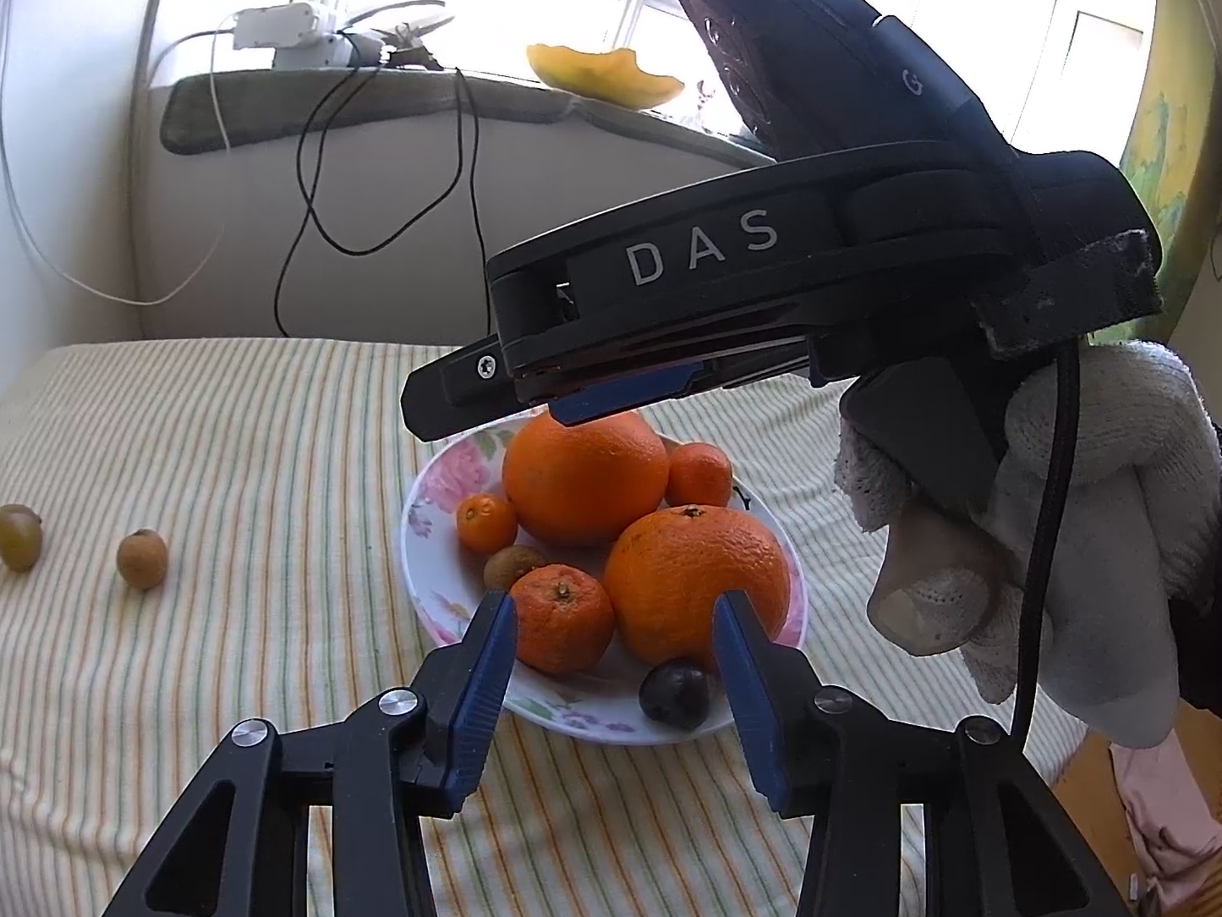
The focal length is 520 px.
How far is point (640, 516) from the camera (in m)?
0.221
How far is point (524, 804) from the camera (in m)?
0.148
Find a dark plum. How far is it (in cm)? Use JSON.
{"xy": [675, 694], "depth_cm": 15.2}
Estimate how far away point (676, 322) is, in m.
0.071
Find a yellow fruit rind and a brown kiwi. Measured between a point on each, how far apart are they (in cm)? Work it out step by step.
Yellow fruit rind: pixel (605, 76), depth ≈ 40.5 cm
Brown kiwi: pixel (514, 567), depth ≈ 19.3 cm
Offset in the image plane ≈ 42.4 cm
Depth offset = 40.5 - 19.3 = 21.2 cm
Distance = sqrt(offset in the image plane^2 + depth offset^2) = sqrt(42.4^2 + 21.2^2) = 47.4 cm
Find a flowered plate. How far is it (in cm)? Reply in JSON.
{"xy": [424, 537], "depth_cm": 19.0}
